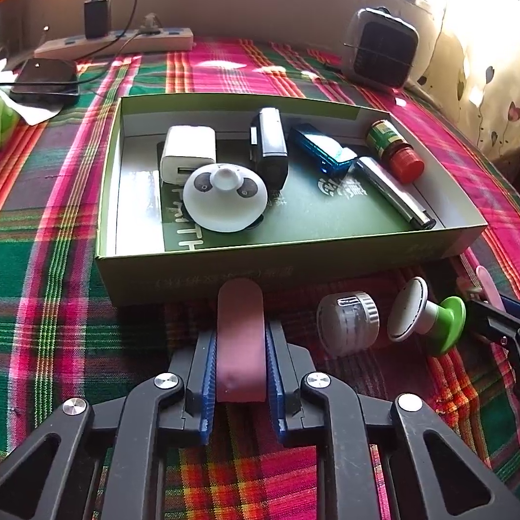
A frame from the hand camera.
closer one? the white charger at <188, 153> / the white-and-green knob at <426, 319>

The white-and-green knob

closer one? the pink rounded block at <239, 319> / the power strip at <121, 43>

The pink rounded block

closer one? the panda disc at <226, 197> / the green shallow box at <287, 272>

The green shallow box

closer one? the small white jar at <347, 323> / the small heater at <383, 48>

The small white jar

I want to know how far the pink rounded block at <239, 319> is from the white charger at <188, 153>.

105 millimeters

